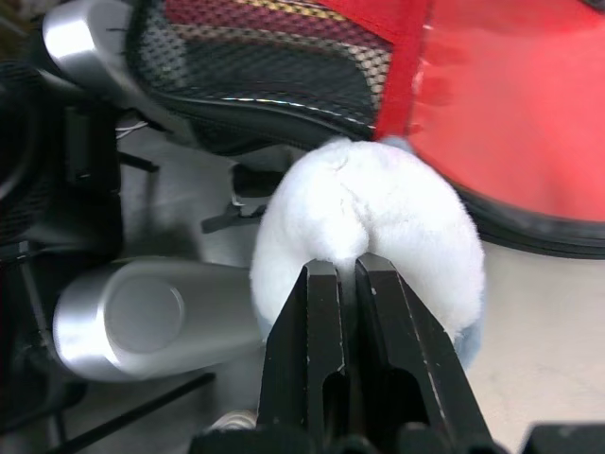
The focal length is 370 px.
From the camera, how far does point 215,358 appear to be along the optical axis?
32.4 centimetres

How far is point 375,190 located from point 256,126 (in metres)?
0.083

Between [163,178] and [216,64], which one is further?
[163,178]

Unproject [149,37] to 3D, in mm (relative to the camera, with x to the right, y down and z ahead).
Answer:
(-68, -87, 169)

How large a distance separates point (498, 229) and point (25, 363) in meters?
0.321

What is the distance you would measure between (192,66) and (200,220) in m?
0.747

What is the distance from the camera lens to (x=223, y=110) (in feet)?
0.526

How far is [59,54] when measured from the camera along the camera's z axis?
28.9cm

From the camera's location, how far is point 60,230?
23.5 centimetres

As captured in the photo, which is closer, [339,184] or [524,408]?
[339,184]

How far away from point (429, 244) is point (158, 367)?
23.2 cm

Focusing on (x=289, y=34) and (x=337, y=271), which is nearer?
(x=337, y=271)

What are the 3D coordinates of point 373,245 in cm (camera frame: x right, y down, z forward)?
(2.0, 0.5, 9.8)

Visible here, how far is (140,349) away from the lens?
250 millimetres

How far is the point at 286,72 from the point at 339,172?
8.0 cm

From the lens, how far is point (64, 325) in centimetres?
23.7

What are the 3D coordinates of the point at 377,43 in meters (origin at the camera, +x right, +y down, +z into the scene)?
(0.035, -0.080, 0.161)

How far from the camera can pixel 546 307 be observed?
0.159 metres

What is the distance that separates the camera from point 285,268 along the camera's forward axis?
0.349ft

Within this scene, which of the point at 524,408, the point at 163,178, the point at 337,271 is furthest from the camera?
the point at 163,178

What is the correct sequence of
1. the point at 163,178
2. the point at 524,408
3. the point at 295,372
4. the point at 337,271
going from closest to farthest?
the point at 295,372, the point at 337,271, the point at 524,408, the point at 163,178

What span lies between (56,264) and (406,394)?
0.259 meters

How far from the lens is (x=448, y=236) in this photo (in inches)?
3.84
